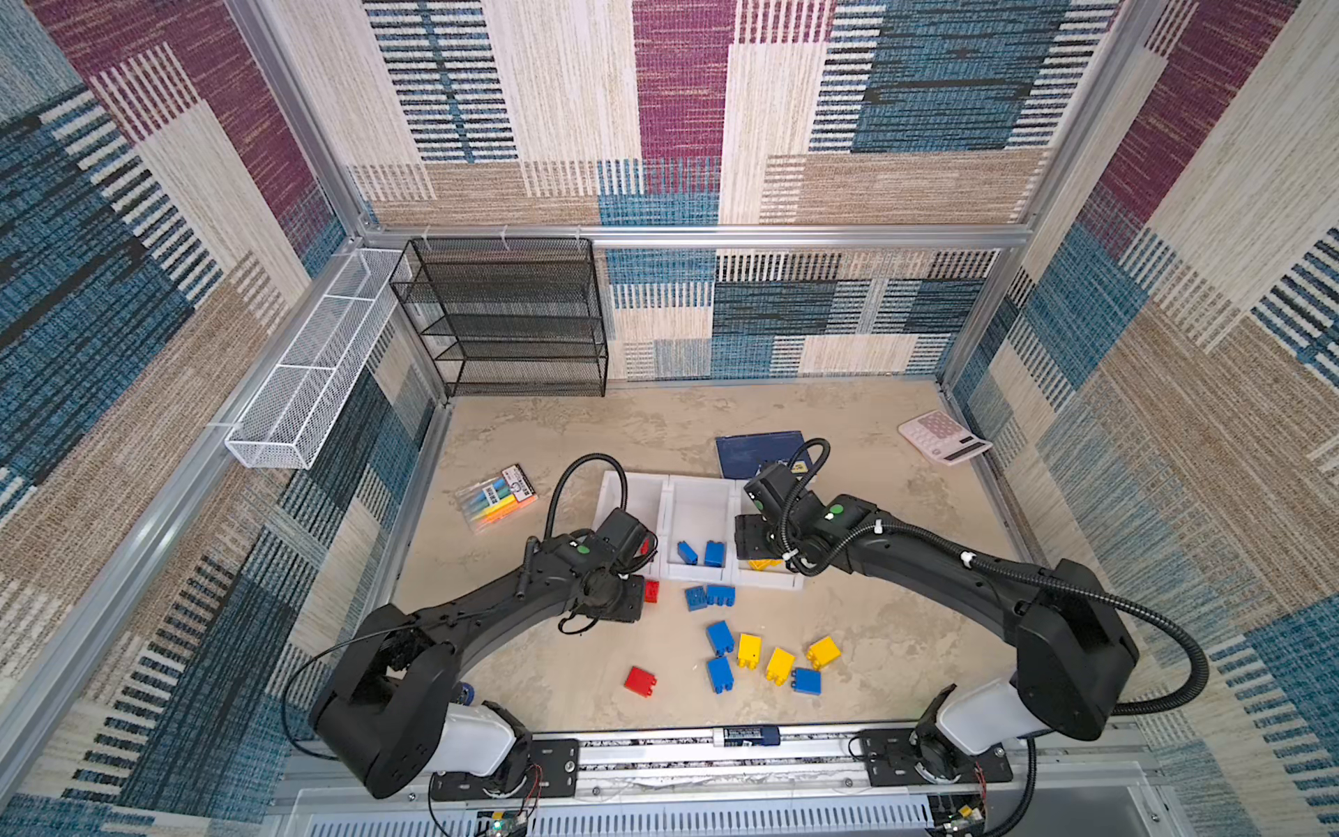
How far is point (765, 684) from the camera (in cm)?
81.5
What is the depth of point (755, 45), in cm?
74.4
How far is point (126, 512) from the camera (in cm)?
54.8
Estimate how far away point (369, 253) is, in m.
0.941
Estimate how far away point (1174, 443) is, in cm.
70.1
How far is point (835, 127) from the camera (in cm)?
83.6
